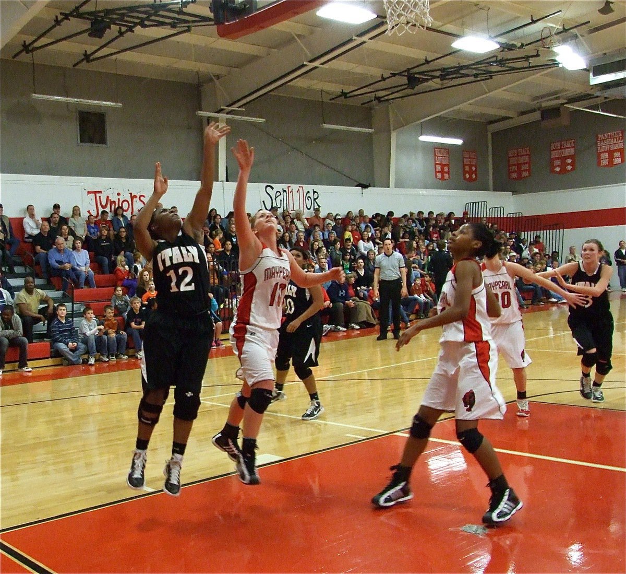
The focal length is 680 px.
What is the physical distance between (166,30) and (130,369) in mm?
9869

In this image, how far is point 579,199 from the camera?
1115 inches

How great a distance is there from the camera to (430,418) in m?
4.18

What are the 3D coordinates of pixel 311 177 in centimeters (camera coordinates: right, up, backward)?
(-5, 392, -2442)

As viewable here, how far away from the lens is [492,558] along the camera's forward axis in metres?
3.38

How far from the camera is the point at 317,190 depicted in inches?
917

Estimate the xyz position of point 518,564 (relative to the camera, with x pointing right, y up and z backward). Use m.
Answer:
(1.00, -1.34, -3.30)

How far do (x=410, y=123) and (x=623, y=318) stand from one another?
11.9 metres

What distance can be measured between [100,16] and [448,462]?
13.5m

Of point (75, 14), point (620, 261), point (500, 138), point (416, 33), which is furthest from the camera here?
point (500, 138)

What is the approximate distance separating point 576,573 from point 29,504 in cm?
340

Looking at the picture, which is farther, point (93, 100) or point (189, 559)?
point (93, 100)

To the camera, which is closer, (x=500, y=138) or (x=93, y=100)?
(x=93, y=100)

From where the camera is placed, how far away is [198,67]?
20.4m

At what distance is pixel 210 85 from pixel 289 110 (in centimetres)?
343

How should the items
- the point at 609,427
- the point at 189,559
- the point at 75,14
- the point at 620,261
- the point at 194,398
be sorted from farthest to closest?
the point at 620,261
the point at 75,14
the point at 609,427
the point at 194,398
the point at 189,559

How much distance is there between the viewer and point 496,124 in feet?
101

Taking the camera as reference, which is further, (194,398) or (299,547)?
(194,398)

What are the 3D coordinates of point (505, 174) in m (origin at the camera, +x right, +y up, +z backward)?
(8.71, 5.11, -30.95)

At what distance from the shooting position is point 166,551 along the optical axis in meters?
3.61

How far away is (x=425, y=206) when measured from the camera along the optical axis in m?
26.9

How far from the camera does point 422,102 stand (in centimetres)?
2447

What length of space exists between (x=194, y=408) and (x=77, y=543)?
3.44 feet
